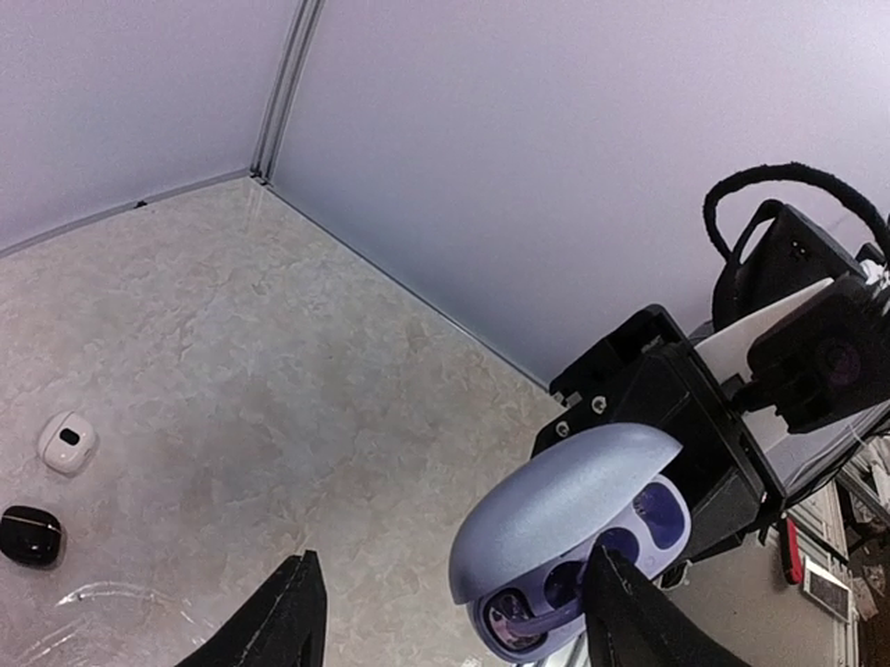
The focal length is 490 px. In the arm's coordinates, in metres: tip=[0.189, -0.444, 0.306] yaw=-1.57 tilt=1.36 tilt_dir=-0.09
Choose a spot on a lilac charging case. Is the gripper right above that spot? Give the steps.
Lilac charging case: at (591, 489)
Going straight down, the gripper lands at: (452, 577)
Offset right in the image ≈ 0.020 m
Offset up in the image ≈ 0.011 m
Image right, in the arm's axes = (cos(yaw), sin(yaw)) = (cos(-1.57), sin(-1.57)) = (0.001, -1.000)
Image up, in the arm's axes = (-sin(yaw), cos(yaw)) = (1.000, 0.001)
Move = offset right × image right + offset up × image up = 0.020 × (0.001, -1.000) + 0.011 × (1.000, 0.001) = (0.011, -0.020) m
Target = tip + move = (0.189, -0.444) + (0.011, -0.020) = (0.200, -0.464) m
Length of the move = √(0.011² + (-0.020)²) = 0.023 m
Lined up (within 0.02 m)? 0.023 ≥ 0.02, so no
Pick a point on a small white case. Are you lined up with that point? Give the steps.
Small white case: at (66, 443)
Going straight down, the gripper lands at: (452, 577)
Offset right in the image ≈ -0.224 m
Offset up in the image ≈ 0.147 m
Image right, in the arm's axes = (cos(yaw), sin(yaw)) = (cos(-1.57), sin(-1.57)) = (0.001, -1.000)
Image up, in the arm's axes = (-sin(yaw), cos(yaw)) = (1.000, 0.001)
Move = offset right × image right + offset up × image up = -0.224 × (0.001, -1.000) + 0.147 × (1.000, 0.001) = (0.147, 0.224) m
Target = tip + move = (0.189, -0.444) + (0.147, 0.224) = (0.336, -0.220) m
Length of the move = √(0.147² + 0.224²) = 0.268 m
Lined up (within 0.02 m)? 0.268 ≥ 0.02, so no
